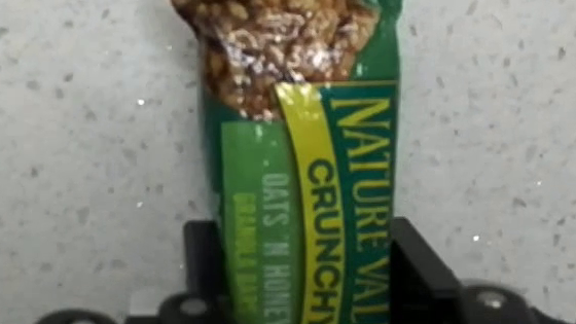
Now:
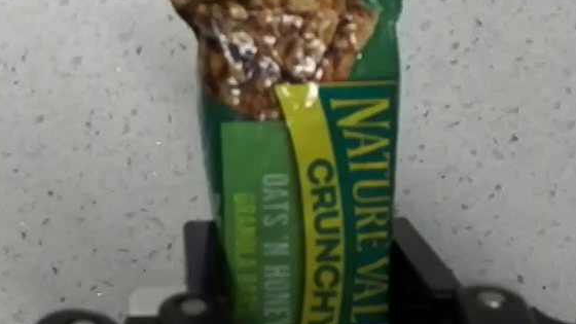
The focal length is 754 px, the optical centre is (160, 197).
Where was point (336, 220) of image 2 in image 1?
moved
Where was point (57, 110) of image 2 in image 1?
out of view
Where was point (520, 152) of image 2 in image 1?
out of view
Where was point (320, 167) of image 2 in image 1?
moved
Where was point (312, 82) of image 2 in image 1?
moved
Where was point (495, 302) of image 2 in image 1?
on the gripper
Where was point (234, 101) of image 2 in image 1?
moved
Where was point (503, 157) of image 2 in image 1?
out of view
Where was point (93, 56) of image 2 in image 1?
out of view
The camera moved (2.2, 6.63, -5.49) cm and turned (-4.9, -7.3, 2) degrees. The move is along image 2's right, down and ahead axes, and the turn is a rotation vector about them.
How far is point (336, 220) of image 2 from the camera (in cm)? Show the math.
In image 1: it moved, so can't triangulate
Depth ~ 15.1 cm
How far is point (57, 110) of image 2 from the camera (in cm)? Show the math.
In image 1: out of view, so can't triangulate
Depth ~ 25.8 cm
